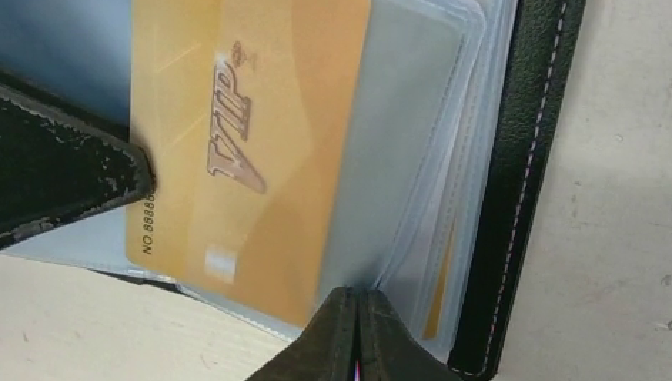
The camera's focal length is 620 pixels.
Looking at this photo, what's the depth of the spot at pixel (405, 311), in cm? Approx. 14.5 cm.
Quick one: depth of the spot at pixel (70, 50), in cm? Approx. 15.4 cm.
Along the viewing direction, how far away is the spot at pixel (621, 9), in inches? Approx. 4.4 in.
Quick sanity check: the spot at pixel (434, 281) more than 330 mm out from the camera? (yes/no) No.
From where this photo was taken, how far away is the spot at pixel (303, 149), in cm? Approx. 13.7 cm.
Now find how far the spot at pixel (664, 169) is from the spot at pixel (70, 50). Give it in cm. Approx. 13.7 cm.
